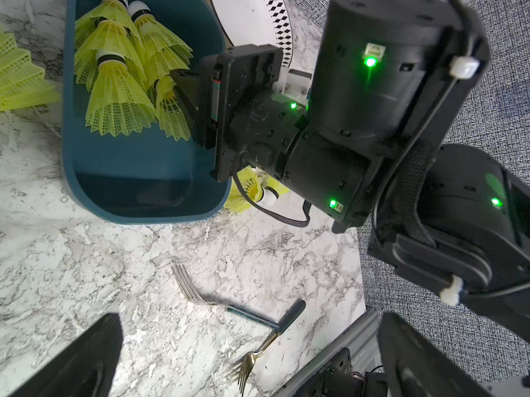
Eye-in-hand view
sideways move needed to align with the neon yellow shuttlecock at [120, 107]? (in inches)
4.4 inches to the left
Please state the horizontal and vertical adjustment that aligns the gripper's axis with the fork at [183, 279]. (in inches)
2.8 inches to the left, then 5.9 inches down
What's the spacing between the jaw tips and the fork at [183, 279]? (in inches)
9.1 inches
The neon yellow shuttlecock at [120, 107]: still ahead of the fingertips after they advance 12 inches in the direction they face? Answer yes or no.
no
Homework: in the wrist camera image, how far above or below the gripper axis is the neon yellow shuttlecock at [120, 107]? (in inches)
1.2 inches up
